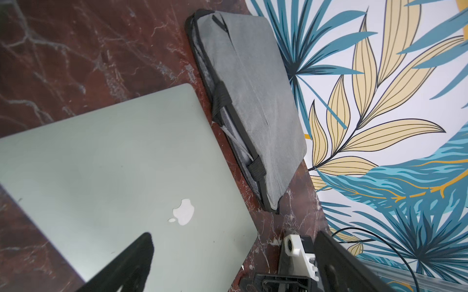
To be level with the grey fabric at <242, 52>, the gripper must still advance 31 cm.
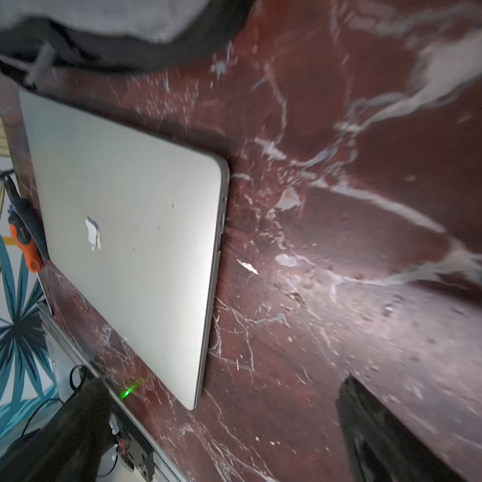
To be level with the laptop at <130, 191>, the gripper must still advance 14 cm.
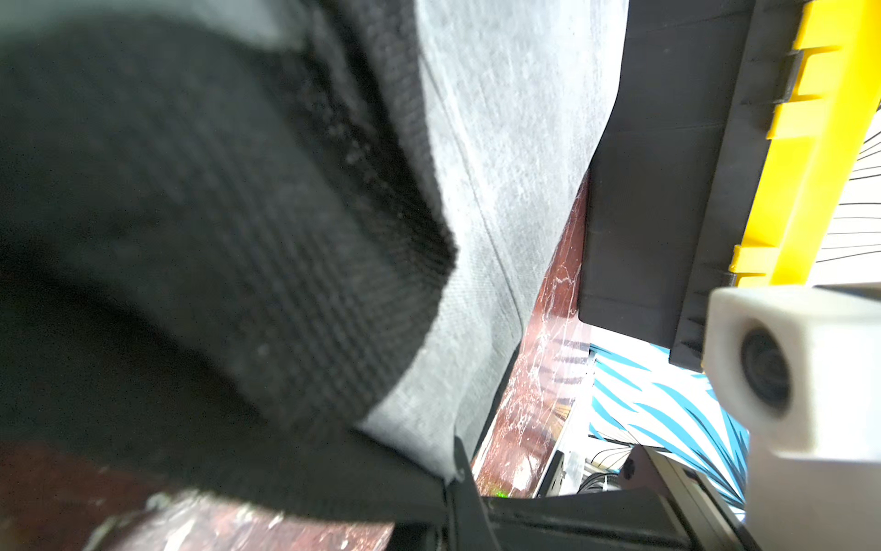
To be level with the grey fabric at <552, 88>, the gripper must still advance 7 cm.
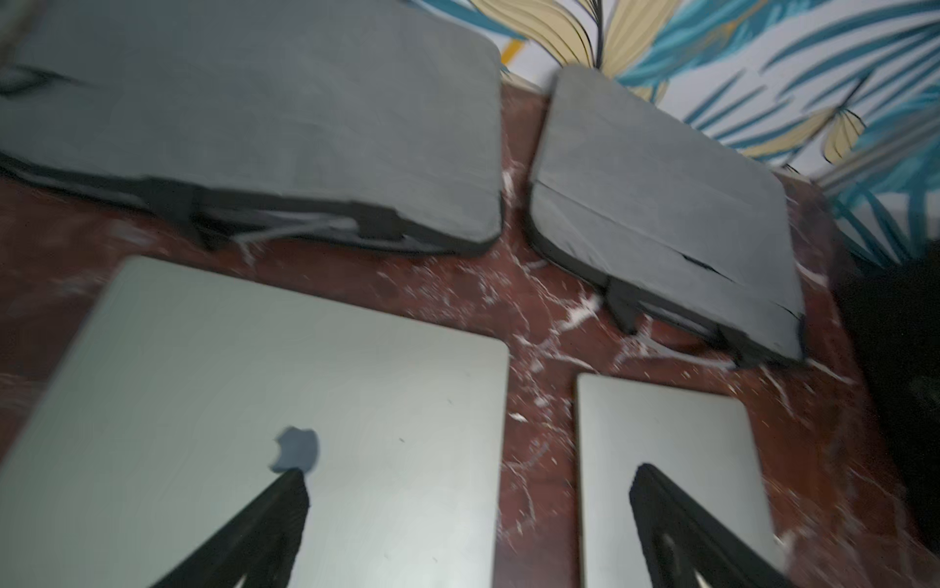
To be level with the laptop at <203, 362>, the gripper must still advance 13 cm.
